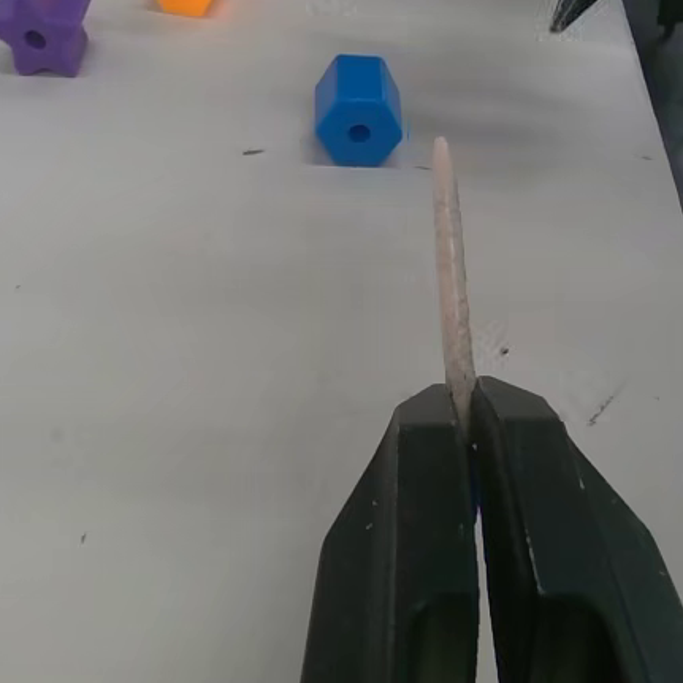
(1) Which of the purple block @ x=35, y=16 or the blue block @ x=360, y=132 would a wiper moving downward from the image's top border reach sooner?
Solution: The purple block
(2) If this photo were flipped upside down, would the purple block @ x=35, y=16 appear above the blue block @ x=360, y=132?
Solution: No
(3) Tap the purple block @ x=35, y=16 on its side nearest the blue block @ x=360, y=132. Does it scoot right or left as the camera sees it?
Solution: Left
(4) Which direction, as seen by the camera, would carry the purple block @ x=35, y=16 toward the blue block @ x=360, y=132 rather than away from it: right or left?
Solution: Right
